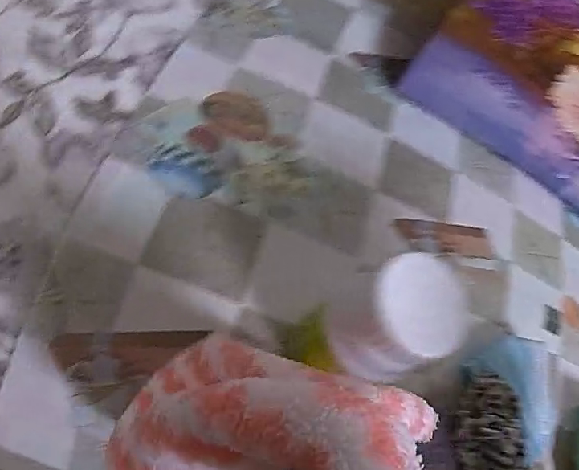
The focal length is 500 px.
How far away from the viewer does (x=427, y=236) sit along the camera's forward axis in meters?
0.368

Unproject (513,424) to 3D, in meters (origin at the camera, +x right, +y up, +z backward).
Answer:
(0.152, -0.124, -0.290)

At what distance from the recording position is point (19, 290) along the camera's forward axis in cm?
25.2

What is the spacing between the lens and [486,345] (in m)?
0.335

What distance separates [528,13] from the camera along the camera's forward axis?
0.350 m

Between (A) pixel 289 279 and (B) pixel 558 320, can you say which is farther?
(B) pixel 558 320

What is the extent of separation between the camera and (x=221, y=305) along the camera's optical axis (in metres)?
0.289

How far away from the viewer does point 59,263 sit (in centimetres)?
26.7

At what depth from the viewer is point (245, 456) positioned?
4.31 inches

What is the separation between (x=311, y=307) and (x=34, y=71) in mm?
267

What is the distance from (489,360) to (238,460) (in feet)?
0.842

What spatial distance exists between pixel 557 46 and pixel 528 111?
0.071 metres

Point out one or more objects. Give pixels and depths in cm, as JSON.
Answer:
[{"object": "orange-and-white fluffy cloth", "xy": [267, 440], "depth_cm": 10.4}]

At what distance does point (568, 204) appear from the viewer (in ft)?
1.516

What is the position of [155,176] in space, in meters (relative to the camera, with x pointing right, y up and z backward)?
(-0.087, 0.040, -0.313)

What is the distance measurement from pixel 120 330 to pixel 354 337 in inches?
5.20

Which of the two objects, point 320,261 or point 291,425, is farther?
point 320,261

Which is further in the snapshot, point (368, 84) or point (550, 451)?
point (368, 84)
